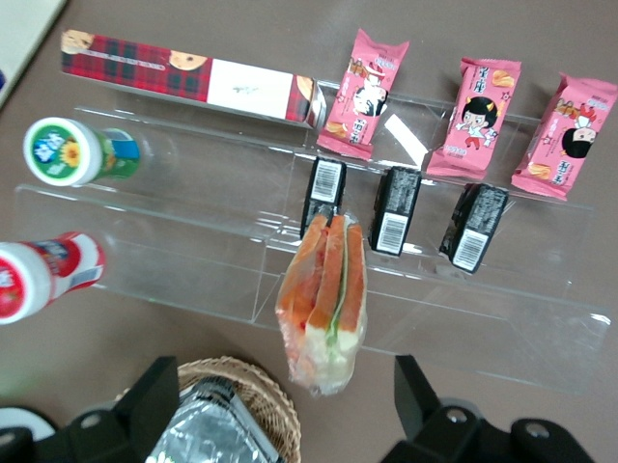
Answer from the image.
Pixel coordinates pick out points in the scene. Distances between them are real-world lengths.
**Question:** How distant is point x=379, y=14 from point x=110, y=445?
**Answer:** 45.9 centimeters.

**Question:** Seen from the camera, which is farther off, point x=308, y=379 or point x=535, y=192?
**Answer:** Point x=535, y=192.

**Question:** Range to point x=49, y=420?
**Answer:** 53.9 centimeters.

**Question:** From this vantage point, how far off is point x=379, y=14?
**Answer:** 41.6 centimeters.

